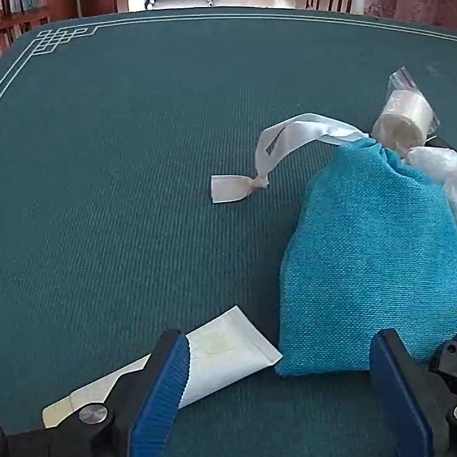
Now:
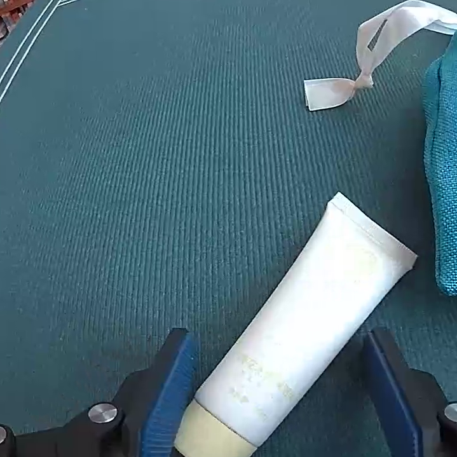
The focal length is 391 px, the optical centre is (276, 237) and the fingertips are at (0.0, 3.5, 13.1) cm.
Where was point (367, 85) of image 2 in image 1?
[262, 185]
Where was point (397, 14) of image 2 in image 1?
[292, 126]
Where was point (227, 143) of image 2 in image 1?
[145, 219]
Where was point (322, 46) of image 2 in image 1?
[253, 127]
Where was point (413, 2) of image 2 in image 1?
[309, 116]
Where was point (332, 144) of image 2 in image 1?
[225, 234]
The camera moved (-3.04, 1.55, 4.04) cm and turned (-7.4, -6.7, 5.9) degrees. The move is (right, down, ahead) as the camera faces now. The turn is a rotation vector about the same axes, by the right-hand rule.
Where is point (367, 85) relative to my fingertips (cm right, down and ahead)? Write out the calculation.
Match in image 1: (262, 185)
Lens distortion: too large to triangulate
Depth by eye ≈ 17.4 cm
Right of the camera ≈ 4.3 cm
Down from the camera ≈ -7.3 cm
From the fingertips = (right, down, depth) - fingertips = (4.3, -7.3, 17.4) - (0.0, 3.5, 13.1) = (4.3, -10.8, 4.3) cm
Between the fingers? no
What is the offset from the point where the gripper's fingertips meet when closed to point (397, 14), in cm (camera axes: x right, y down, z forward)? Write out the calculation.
Match in image 1: (292, 126)
Lens distortion: too large to triangulate
Depth by eye ≈ 14.7 cm
Right of the camera ≈ 5.4 cm
Down from the camera ≈ -9.9 cm
From the fingertips = (right, down, depth) - fingertips = (5.4, -9.9, 14.7) - (0.0, 3.5, 13.1) = (5.4, -13.4, 1.6) cm
Between the fingers? no
